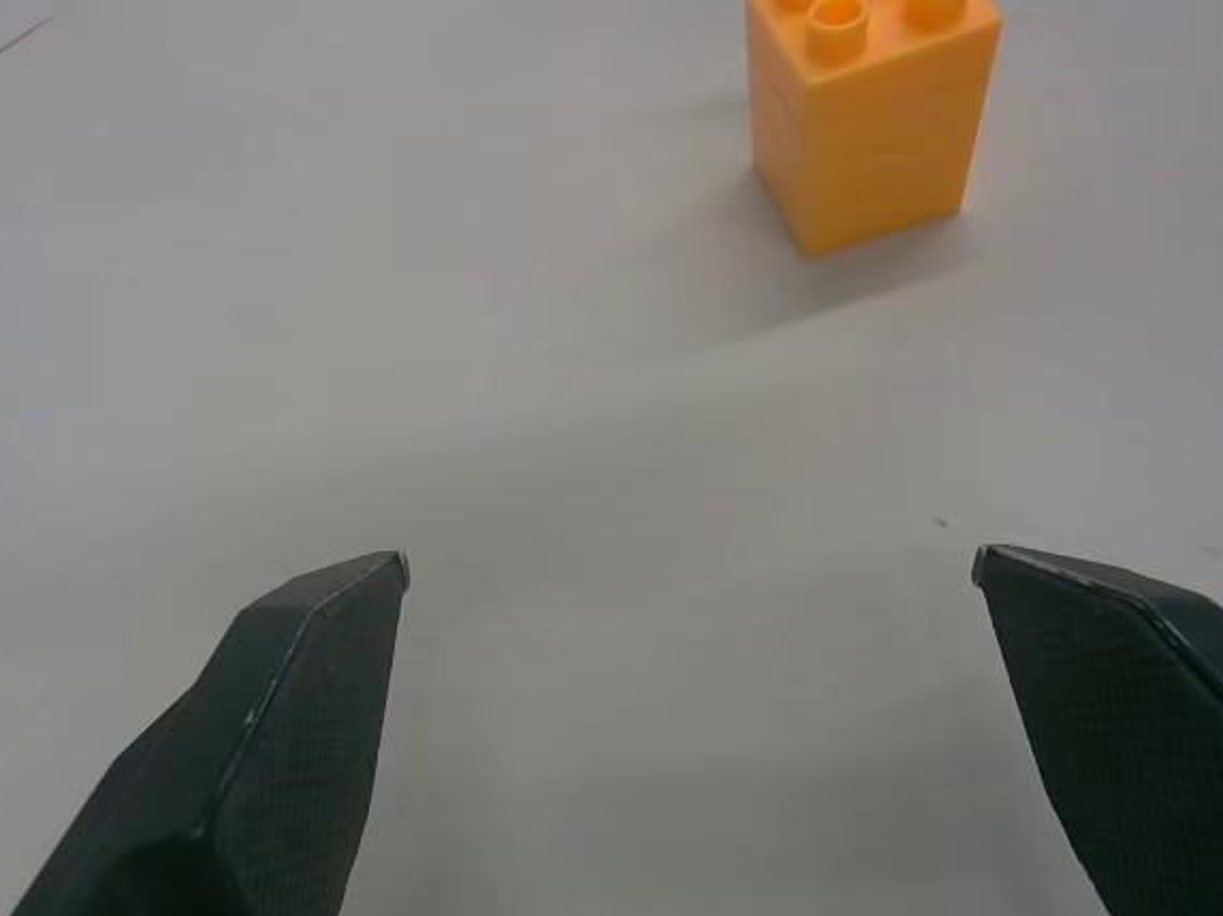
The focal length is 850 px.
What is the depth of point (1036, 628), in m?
0.086
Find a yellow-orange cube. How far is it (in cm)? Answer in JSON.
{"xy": [874, 112], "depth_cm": 13.0}
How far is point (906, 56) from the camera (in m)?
0.124
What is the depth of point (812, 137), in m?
0.133
